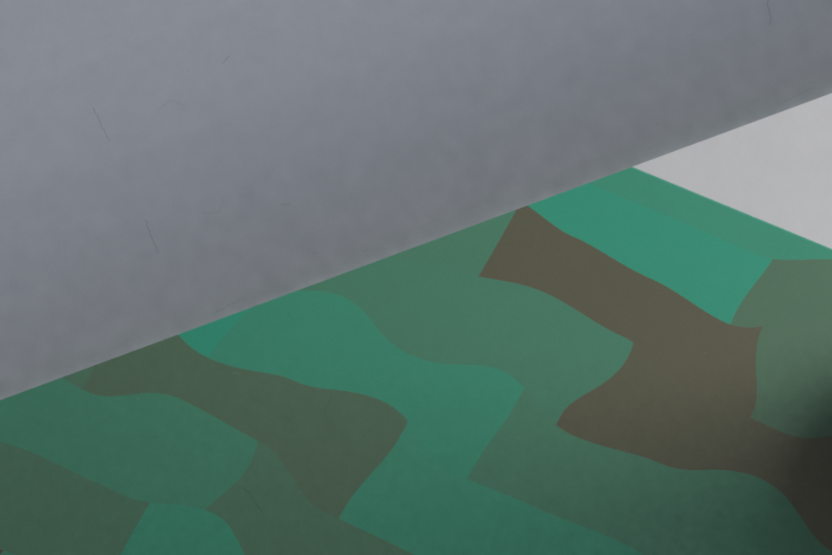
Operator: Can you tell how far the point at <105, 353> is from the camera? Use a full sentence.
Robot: The distance from the camera to the point at <105, 353> comes out to 9.4 in.
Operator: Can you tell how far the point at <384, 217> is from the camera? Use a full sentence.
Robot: The distance from the camera to the point at <384, 217> comes out to 8.8 in.
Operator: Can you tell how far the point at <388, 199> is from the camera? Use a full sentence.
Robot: The distance from the camera to the point at <388, 199> comes out to 8.7 in.
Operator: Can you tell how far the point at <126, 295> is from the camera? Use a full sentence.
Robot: The distance from the camera to the point at <126, 295> comes out to 8.8 in.
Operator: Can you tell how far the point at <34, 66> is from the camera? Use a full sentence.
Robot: The distance from the camera to the point at <34, 66> comes out to 8.4 in.
